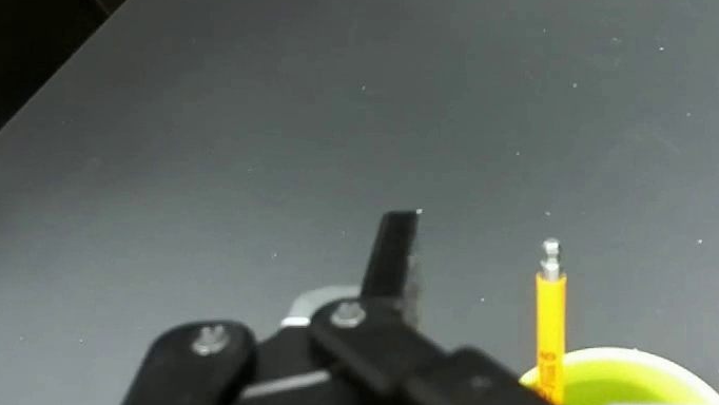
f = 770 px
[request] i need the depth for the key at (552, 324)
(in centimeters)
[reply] 21.2
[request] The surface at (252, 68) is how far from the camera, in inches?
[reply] 16.1
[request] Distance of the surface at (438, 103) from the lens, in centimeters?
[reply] 37.9
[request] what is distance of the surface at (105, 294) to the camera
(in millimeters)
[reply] 375
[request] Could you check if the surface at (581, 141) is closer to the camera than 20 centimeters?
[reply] No
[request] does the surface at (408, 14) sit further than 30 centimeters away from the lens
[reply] Yes
